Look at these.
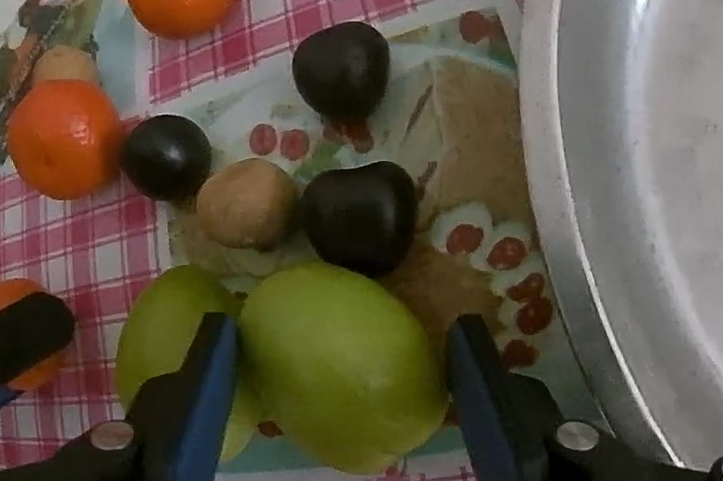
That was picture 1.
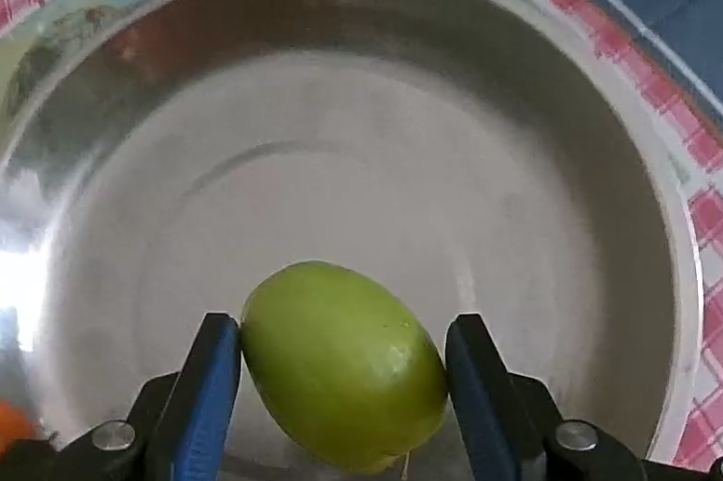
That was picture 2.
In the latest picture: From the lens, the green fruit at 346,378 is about 109 millimeters away.
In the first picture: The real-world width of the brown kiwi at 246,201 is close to 26 millimeters.
